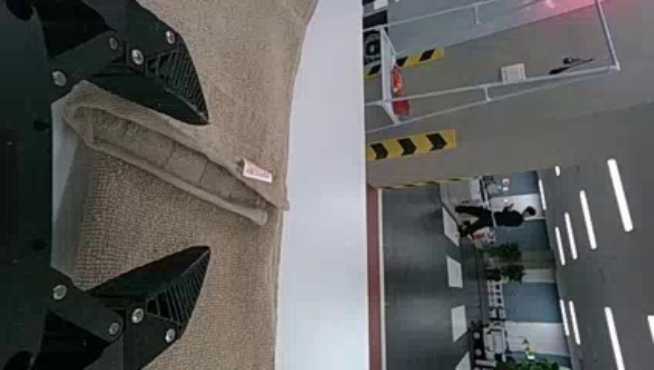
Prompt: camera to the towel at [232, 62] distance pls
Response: About 0.3 metres.

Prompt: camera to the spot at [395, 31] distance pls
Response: About 2.4 metres.

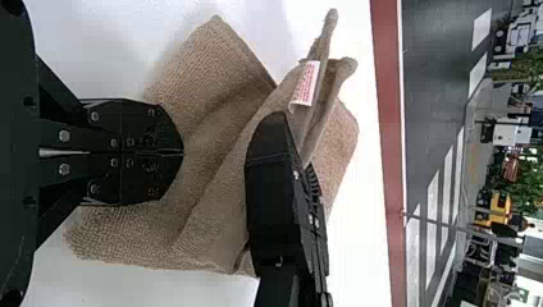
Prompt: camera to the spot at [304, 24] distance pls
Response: About 0.3 metres.

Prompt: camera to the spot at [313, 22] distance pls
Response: About 0.3 metres.

